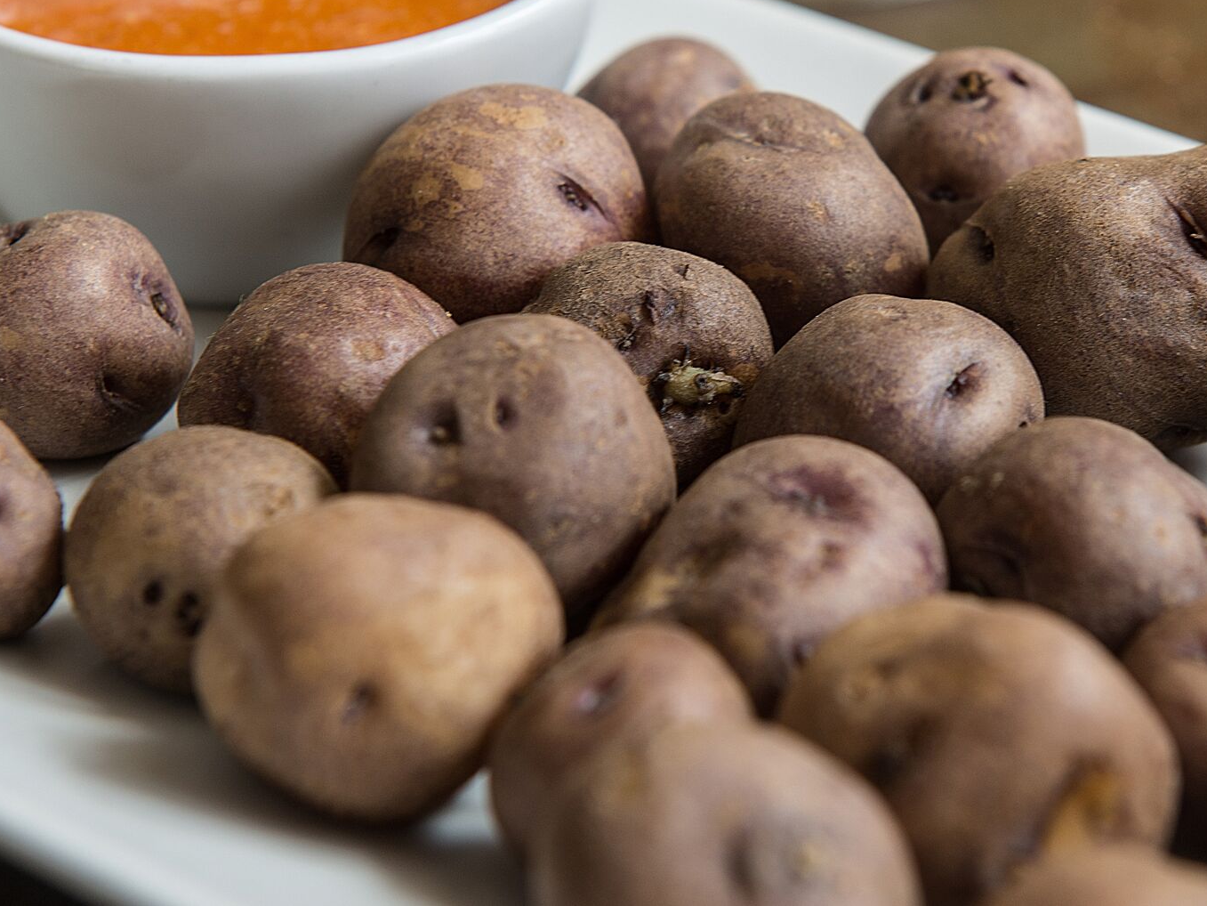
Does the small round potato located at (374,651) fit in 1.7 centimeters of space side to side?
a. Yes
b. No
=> b. No
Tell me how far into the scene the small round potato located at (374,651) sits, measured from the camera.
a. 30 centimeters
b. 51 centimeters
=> a. 30 centimeters
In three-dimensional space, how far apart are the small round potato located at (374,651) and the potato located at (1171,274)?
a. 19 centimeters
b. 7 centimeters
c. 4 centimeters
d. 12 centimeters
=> d. 12 centimeters
